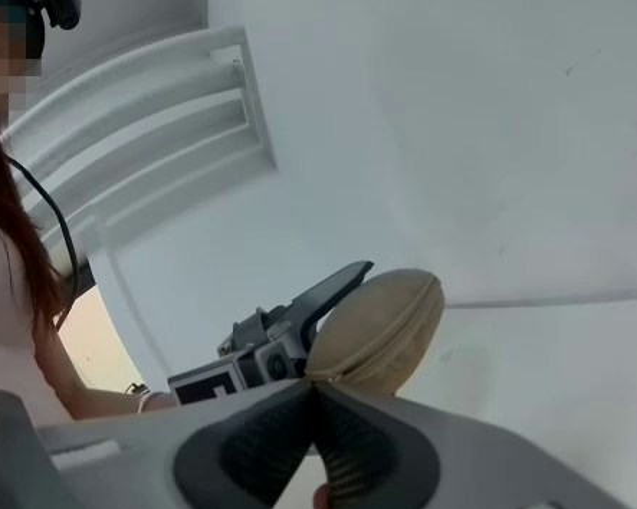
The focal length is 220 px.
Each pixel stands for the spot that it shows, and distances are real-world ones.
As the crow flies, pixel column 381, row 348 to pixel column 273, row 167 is 117 cm.
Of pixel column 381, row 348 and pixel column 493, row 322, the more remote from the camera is pixel column 493, row 322.
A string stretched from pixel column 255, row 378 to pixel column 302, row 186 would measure 93 cm.
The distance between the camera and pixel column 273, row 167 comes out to 113 cm.
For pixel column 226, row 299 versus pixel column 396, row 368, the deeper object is pixel column 226, row 299.
